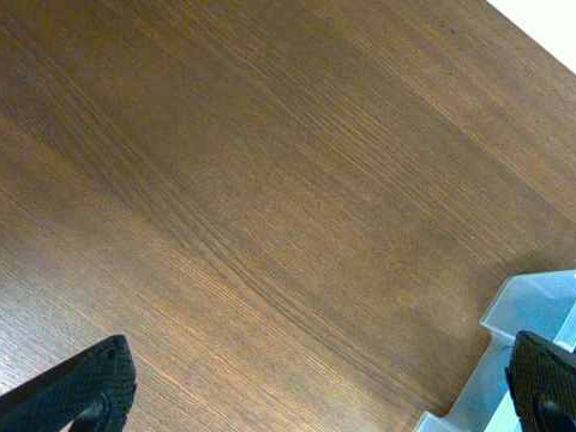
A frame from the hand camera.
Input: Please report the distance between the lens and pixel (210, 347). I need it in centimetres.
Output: 36.8
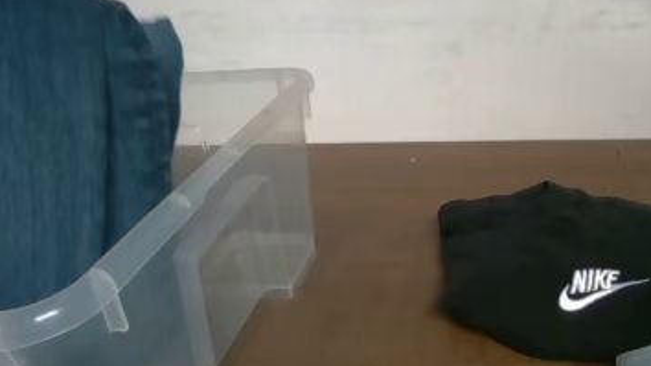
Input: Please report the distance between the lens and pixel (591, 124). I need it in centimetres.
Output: 55.7
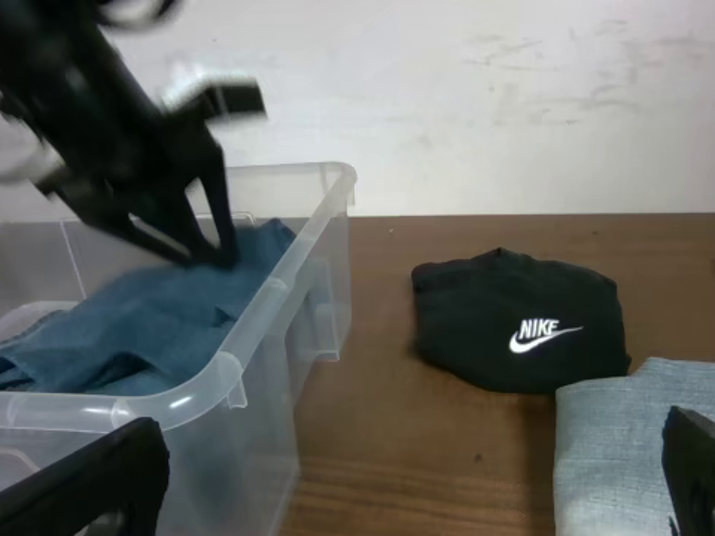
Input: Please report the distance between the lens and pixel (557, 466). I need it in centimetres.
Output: 24.3
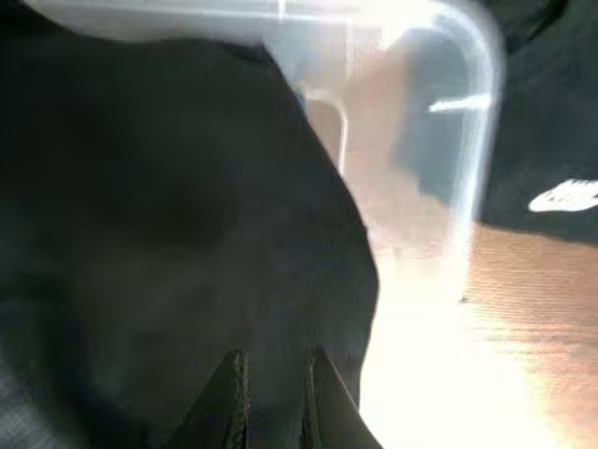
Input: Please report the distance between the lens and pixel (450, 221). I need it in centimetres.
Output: 29.6
